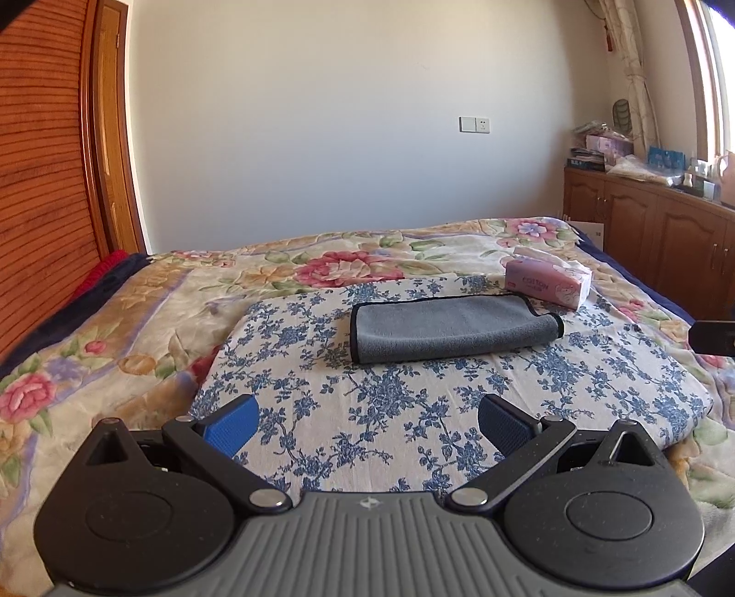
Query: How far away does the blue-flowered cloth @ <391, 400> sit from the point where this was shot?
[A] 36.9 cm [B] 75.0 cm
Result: A
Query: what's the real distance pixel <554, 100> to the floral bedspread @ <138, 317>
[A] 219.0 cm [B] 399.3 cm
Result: A
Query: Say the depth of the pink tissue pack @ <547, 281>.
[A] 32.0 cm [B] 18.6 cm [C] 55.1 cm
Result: C
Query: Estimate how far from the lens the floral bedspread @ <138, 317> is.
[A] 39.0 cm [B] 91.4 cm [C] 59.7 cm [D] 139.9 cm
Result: C
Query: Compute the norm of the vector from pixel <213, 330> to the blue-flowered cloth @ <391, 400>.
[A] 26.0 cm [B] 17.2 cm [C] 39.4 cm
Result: C
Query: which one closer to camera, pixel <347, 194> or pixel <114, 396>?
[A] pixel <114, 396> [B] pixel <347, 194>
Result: A
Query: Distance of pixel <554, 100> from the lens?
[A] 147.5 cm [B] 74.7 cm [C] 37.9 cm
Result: A
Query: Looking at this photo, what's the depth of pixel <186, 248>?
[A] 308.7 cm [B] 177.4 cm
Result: B
